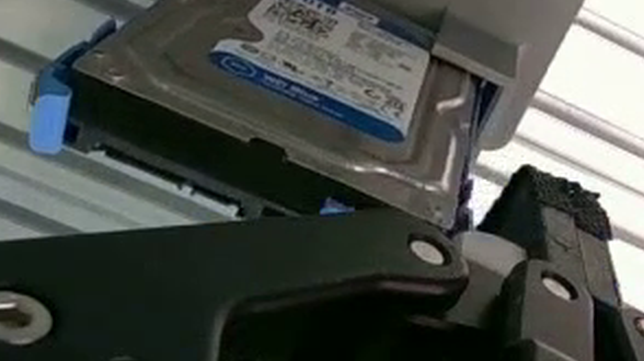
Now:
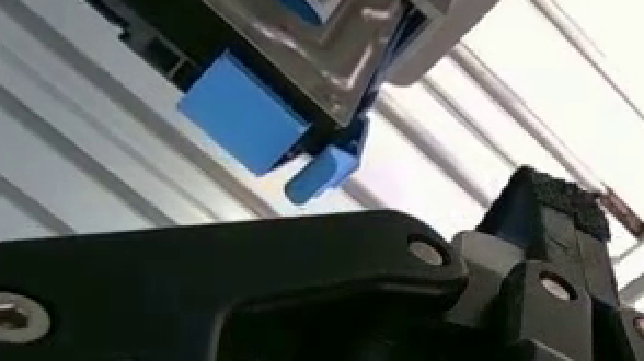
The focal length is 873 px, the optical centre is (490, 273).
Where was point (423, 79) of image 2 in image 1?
[515, 137]
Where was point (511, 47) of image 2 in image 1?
[588, 79]
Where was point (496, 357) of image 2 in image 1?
on the gripper
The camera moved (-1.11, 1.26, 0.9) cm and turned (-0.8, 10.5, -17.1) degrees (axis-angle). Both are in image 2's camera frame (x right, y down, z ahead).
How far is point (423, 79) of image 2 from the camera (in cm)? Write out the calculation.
In image 1: (515, 137)
Lens distortion: small
Corrected for the turn = (515, 137) rotated by (0.8, -10.5, 17.1) degrees = (398, 113)
Disparity in y = 113 - 79 = 34 px
Pixels from centre = 113 - 273 = -160 px
Depth = (focal length × move down - pixels from centre × move ahead) / disparity = (873 × 1.26 - (-160) × 0.9) / 34 = (1099.98 - (-144)) / 34 = 1243.98 / 34 = 36.6 cm
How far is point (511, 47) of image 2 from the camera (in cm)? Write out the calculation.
In image 1: (588, 79)
Lens distortion: small
Corrected for the turn = (588, 79) rotated by (0.8, -10.5, 17.1) degrees = (484, 82)
Disparity in y = 82 - 47 = 35 px
Pixels from centre = 82 - 273 = -191 px
Depth = (focal length × move down - pixels from centre × move ahead) / disparity = (873 × 1.26 - (-191) × 0.9) / 35 = (1099.98 - (-171.9)) / 35 = 1271.88 / 35 = 36.3 cm
